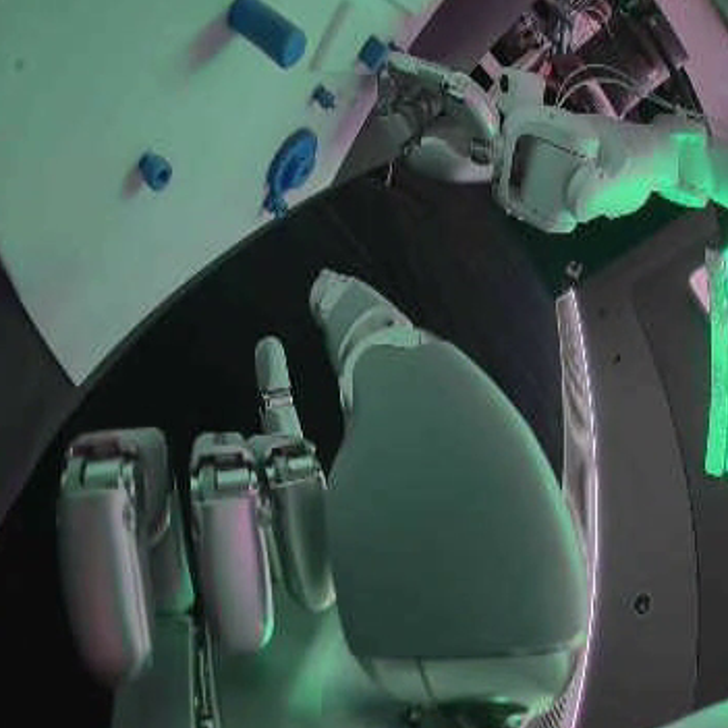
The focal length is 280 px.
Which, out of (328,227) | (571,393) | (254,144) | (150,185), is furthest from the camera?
(571,393)

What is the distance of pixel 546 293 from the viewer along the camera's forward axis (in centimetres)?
233.2

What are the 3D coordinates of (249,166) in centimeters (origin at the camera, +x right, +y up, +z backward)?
(-9.3, 13.5, -20.4)

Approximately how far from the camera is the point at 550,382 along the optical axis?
1682mm

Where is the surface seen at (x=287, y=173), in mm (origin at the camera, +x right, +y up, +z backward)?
(-72, 150, -244)

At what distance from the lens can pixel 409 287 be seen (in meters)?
1.04

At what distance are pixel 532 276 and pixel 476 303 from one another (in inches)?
50.47

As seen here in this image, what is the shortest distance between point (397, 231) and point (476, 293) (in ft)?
1.69

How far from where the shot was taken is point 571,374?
5.963ft

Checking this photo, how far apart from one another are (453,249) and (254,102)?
1369 mm

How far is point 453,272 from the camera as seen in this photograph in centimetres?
128.4

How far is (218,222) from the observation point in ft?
0.72

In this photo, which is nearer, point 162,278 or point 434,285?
point 162,278

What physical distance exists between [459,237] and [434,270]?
435 millimetres

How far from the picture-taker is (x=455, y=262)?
1.33m

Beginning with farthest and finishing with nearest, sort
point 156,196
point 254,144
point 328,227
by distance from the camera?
point 328,227 → point 254,144 → point 156,196

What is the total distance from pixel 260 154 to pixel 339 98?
102 mm

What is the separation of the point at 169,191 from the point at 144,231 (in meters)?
0.03

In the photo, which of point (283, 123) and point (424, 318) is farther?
point (424, 318)

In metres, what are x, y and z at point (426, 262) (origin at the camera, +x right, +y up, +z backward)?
(0.268, 0.354, -1.172)

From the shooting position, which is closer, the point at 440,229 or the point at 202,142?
the point at 202,142

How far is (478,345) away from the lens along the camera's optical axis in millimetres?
1214

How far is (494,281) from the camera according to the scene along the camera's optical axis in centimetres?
157.5
